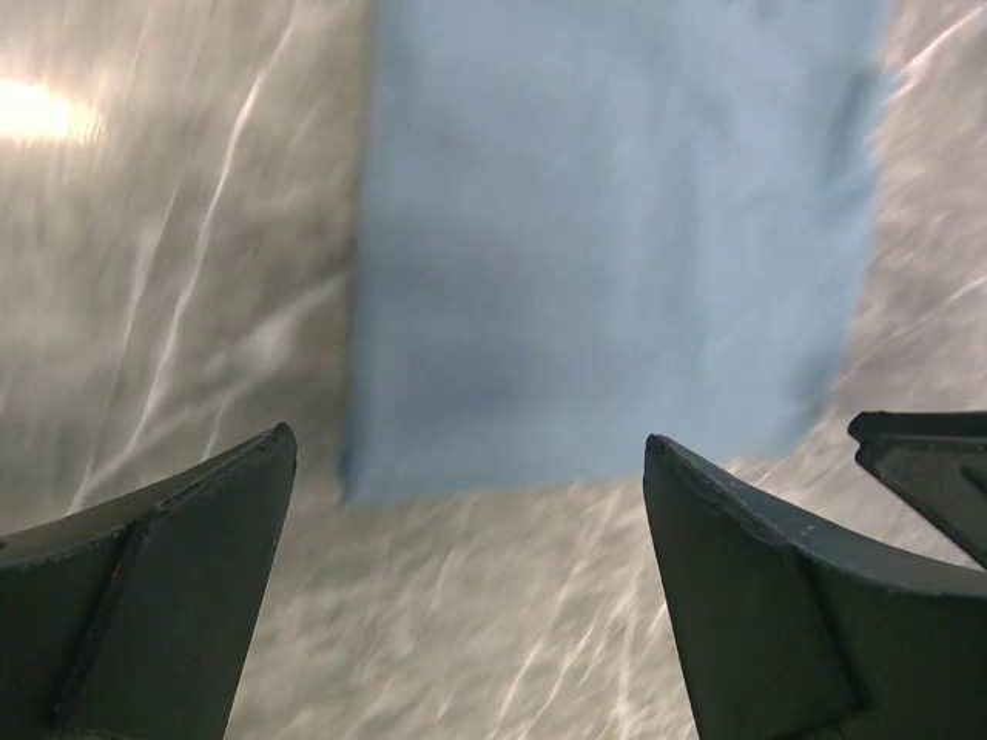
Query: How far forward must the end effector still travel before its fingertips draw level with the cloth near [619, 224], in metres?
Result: about 0.13 m
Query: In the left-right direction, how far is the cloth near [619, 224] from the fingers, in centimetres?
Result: right 6 cm
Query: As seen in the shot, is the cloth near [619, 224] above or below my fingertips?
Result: above
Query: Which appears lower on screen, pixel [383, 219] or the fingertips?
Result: the fingertips
